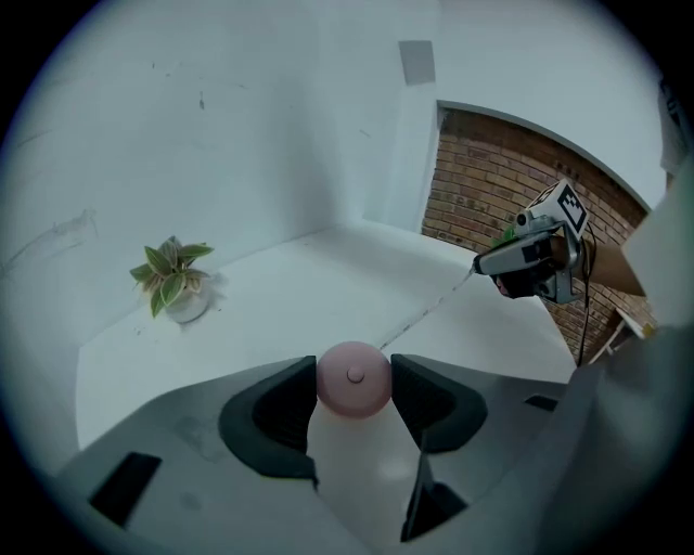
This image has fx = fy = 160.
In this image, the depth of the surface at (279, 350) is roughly 12.9cm.
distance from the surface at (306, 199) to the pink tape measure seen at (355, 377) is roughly 36.9cm
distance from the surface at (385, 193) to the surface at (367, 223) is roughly 30.1cm
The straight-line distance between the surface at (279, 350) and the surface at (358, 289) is 12.6cm.
